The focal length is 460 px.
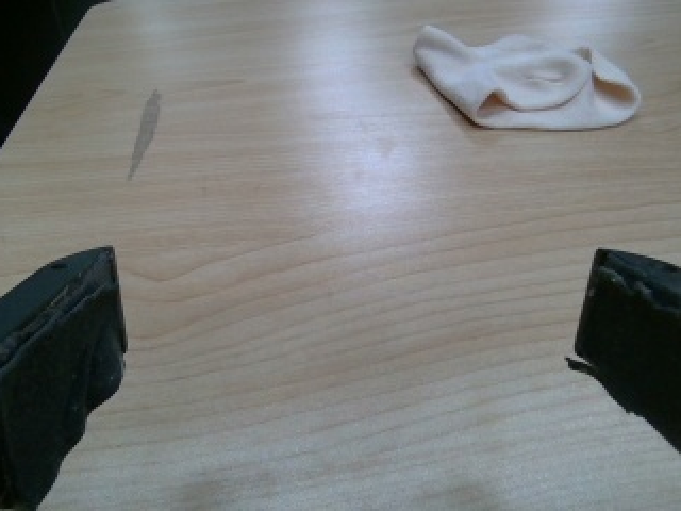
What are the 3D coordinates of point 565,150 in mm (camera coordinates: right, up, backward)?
(106, 50, -227)

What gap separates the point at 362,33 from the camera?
335 millimetres

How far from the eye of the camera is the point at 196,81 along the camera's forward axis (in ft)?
0.903

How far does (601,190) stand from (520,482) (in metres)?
0.138

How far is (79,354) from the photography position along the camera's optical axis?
0.234 ft

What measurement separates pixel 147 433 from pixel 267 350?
1.61 inches

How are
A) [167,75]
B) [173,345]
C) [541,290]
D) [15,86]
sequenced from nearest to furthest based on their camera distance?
[173,345] → [541,290] → [167,75] → [15,86]

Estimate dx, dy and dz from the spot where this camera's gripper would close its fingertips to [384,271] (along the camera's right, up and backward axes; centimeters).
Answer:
(1.5, 0.2, -5.4)

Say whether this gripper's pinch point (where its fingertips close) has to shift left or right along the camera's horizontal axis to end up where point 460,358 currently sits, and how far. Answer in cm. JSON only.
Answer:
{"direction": "right", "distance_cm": 3.6}

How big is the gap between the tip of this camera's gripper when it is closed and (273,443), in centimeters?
4.7

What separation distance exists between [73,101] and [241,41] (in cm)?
12.4

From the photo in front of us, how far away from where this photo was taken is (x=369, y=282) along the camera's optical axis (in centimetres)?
16.4

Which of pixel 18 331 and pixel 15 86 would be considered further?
pixel 15 86

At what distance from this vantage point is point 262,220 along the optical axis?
0.186m

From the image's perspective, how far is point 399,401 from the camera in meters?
0.133

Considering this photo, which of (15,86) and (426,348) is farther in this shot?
(15,86)

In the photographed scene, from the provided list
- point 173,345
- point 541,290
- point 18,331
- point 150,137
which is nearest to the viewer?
point 18,331

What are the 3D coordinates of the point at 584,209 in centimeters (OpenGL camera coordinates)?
(9.9, 1.9, -19.6)

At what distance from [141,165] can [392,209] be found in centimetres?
12.0

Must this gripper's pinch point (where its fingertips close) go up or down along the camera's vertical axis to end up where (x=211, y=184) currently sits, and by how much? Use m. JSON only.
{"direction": "up", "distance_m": 0.039}

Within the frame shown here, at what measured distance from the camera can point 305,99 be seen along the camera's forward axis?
26.0 cm

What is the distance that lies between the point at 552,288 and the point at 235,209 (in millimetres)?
123

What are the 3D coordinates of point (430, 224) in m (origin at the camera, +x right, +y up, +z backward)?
(0.035, 0.012, -0.187)

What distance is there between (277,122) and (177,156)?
56 mm

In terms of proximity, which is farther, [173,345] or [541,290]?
[541,290]

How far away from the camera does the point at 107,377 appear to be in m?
0.080

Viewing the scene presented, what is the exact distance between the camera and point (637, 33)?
0.335 metres
